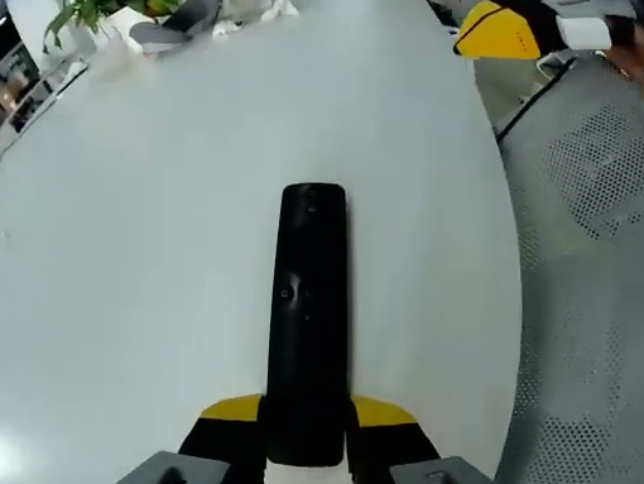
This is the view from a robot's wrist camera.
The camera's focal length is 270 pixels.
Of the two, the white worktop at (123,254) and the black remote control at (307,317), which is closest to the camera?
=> The black remote control
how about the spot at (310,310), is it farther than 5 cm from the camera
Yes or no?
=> Yes
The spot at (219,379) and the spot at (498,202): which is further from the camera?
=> The spot at (498,202)
